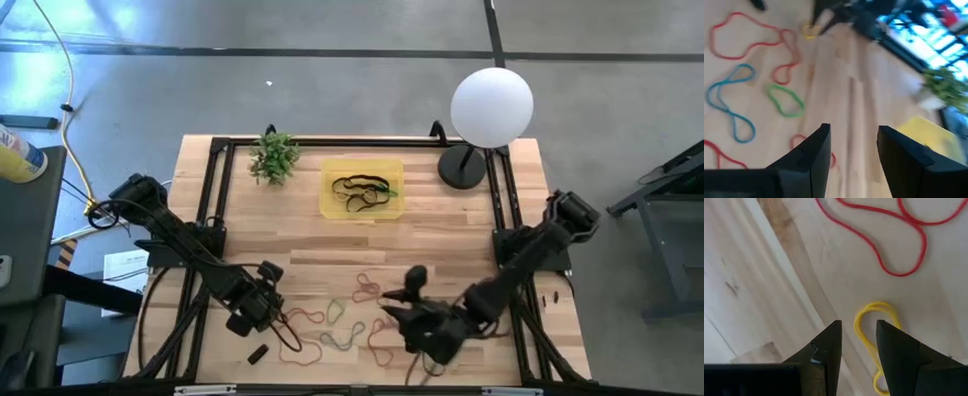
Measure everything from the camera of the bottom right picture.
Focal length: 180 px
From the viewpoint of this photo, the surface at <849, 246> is 4.3 inches away.
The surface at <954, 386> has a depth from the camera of 1.6 inches.
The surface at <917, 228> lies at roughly 4.0 inches from the camera.
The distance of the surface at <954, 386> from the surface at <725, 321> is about 5.3 inches.
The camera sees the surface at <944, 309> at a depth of 4.3 inches.
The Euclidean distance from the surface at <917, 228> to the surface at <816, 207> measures 2.4 inches.
